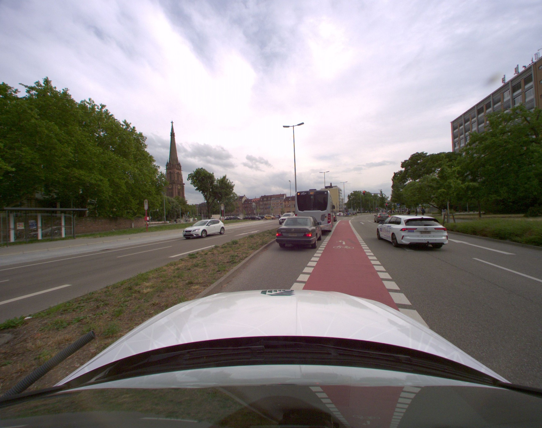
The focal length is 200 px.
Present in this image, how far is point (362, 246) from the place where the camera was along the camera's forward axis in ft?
30.9

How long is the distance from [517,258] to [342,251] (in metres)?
5.24

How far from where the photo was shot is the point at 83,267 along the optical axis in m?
7.17

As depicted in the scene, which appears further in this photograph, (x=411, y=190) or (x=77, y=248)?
(x=411, y=190)

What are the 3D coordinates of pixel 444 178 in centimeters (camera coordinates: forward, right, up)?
(1619, 1353, 270)

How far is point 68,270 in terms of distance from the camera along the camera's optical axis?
6.98m

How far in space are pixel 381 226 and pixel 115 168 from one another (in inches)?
1236

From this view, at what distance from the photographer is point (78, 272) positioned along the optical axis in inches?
257

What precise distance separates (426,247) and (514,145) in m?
23.4

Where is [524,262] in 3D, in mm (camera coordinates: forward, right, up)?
(5880, 7226, -1432)

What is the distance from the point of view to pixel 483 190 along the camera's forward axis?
23.2 meters

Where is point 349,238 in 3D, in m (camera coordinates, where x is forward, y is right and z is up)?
(12.06, 4.46, -1.53)

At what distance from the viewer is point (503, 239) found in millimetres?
9981

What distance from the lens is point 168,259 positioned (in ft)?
25.0

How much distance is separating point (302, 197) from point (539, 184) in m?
26.4

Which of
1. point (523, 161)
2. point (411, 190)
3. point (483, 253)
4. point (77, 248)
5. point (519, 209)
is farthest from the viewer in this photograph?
point (411, 190)

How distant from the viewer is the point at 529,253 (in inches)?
279

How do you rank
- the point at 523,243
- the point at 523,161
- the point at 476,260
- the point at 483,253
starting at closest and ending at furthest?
the point at 476,260, the point at 483,253, the point at 523,243, the point at 523,161

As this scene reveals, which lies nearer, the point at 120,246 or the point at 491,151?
the point at 120,246

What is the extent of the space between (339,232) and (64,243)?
20547 millimetres

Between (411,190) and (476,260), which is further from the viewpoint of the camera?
(411,190)

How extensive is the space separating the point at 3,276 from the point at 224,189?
37.5 m

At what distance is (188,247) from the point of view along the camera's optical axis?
10501 mm
